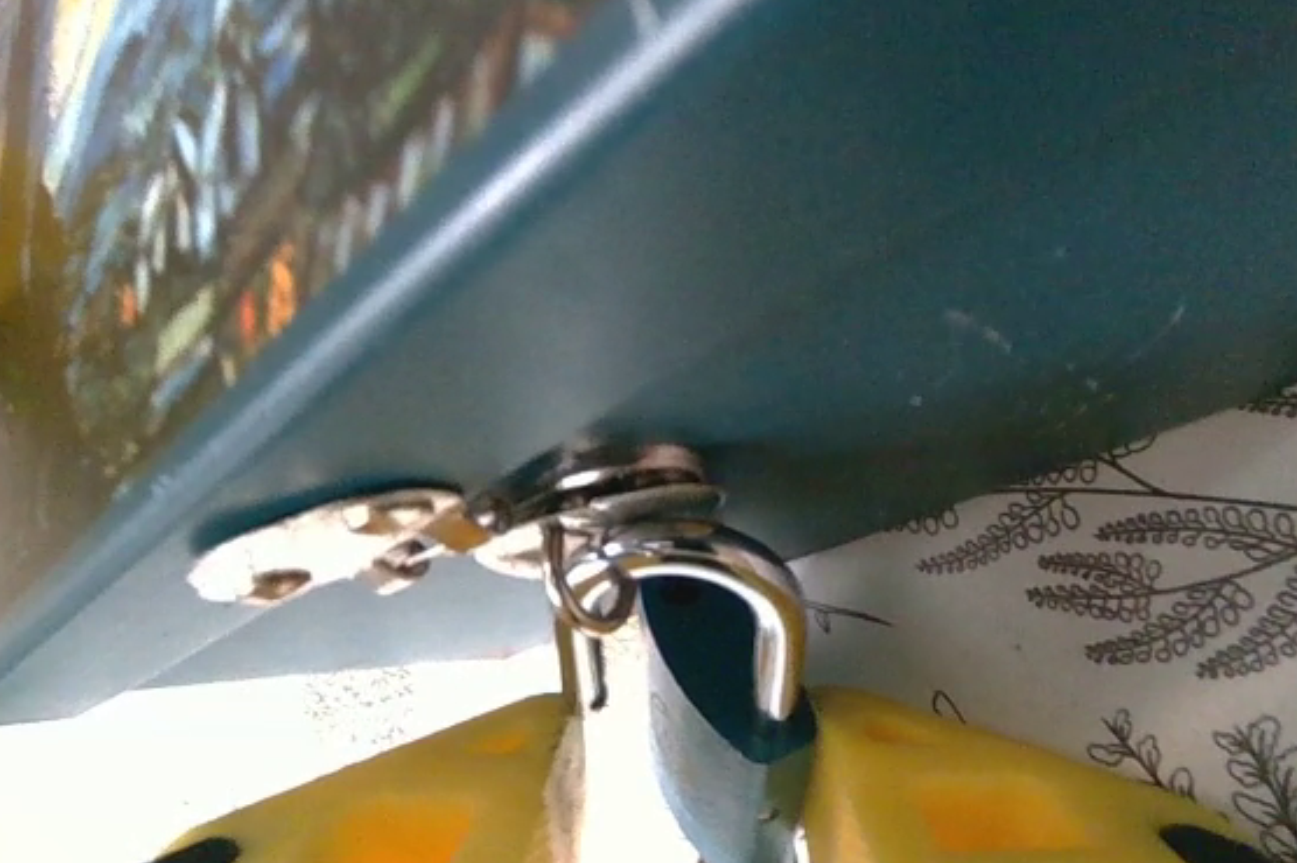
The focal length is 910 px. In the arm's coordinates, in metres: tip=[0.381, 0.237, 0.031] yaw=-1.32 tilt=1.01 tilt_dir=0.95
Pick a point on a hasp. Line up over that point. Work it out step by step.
Hasp: at (372, 535)
Spot straight below the gripper: (692, 731)
Gap right in the picture ~ 0.015 m (measured parallel to the ground, though from here the point appears left of the landing spot)
Gap up in the picture ~ 0.017 m
Picture right, in the arm's axes = (cos(yaw), sin(yaw)) = (cos(-1.32), sin(-1.32)) = (0.248, -0.969)
Picture up, in the arm's axes = (-sin(yaw), cos(yaw)) = (0.969, 0.248)
Move = gap right * picture right + gap up * picture up = 0.015 * (0.248, -0.969) + 0.017 * (0.969, 0.248) = (0.020, -0.010) m
New position = tip + move = (0.381, 0.237) + (0.020, -0.010) = (0.401, 0.227) m
Length of the move = sqrt(0.020**2 + (-0.010)**2) = 0.022 m
Lined up to begin with (within 0.02 m)? 0.022 >= 0.02, so no
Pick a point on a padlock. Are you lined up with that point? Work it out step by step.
Padlock: at (721, 747)
Spot straight below the gripper: (692, 731)
Gap right in the picture ~ 0.009 m
Gap up in the picture ~ 0.000 m
Picture right, in the arm's axes = (cos(yaw), sin(yaw)) = (cos(-1.32), sin(-1.32)) = (0.248, -0.969)
Picture up, in the arm's axes = (-sin(yaw), cos(yaw)) = (0.969, 0.248)
Move = gap right * picture right + gap up * picture up = 0.009 * (0.248, -0.969) + 0.000 * (0.969, 0.248) = (0.002, -0.009) m
New position = tip + move = (0.381, 0.237) + (0.002, -0.009) = (0.383, 0.228) m
Length of the move = sqrt(0.002**2 + (-0.009)**2) = 0.009 m
Lined up (within 0.02 m)? 0.009 < 0.02, so yes
